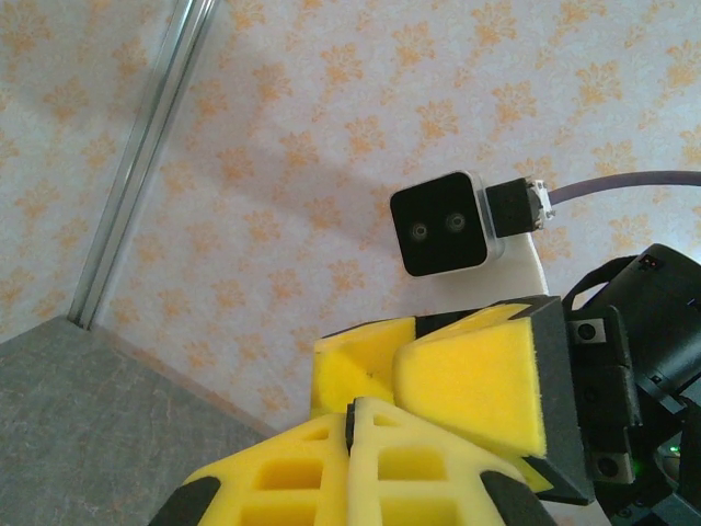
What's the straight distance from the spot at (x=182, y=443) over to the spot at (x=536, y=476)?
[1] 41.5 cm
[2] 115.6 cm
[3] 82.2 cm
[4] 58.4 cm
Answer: [4] 58.4 cm
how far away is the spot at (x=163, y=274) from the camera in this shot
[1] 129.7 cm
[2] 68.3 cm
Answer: [2] 68.3 cm
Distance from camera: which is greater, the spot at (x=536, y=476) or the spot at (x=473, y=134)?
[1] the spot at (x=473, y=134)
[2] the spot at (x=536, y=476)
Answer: [1] the spot at (x=473, y=134)
